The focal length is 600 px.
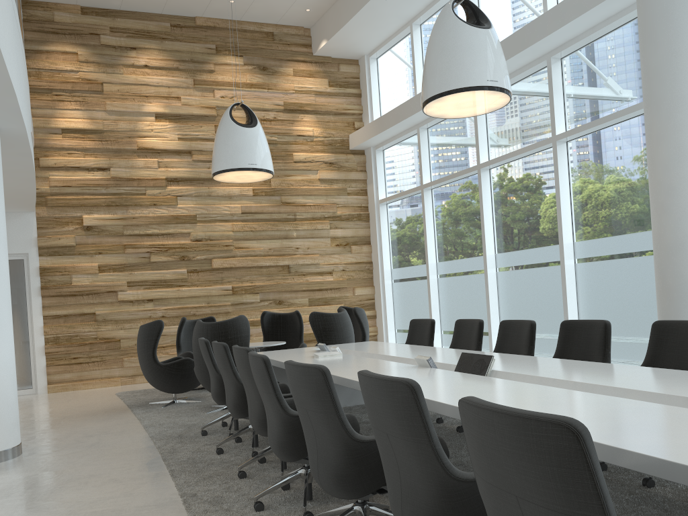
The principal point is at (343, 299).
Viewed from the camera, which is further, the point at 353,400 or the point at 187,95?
the point at 187,95

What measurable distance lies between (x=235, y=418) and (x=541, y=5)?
22.1ft

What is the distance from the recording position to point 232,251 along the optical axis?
36.9 feet

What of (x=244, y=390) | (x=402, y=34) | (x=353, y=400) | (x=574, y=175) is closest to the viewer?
(x=244, y=390)

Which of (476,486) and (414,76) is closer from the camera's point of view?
(476,486)

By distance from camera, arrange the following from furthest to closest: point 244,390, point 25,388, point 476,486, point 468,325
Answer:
point 25,388, point 468,325, point 244,390, point 476,486

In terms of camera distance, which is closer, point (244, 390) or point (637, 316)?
point (244, 390)

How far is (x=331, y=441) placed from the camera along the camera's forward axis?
2.77 meters

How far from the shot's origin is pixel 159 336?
769 centimetres

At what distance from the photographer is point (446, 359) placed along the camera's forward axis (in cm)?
466

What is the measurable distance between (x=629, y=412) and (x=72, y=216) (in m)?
10.1

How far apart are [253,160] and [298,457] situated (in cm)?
549

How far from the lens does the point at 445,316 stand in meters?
10.5

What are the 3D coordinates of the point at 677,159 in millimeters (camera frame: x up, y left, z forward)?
(1265, -3020, 5393)

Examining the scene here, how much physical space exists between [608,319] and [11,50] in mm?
6825

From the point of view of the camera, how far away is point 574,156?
7702 mm

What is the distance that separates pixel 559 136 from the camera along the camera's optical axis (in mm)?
7687

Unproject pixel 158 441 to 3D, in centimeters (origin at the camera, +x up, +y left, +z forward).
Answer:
(-137, 178, 573)

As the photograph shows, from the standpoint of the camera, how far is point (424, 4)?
397 inches

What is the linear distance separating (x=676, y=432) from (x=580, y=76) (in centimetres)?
667

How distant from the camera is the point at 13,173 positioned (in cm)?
739

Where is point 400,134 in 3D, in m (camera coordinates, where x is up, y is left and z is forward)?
(3.09, -1.06, 11.15)

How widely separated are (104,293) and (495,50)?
25.6 feet
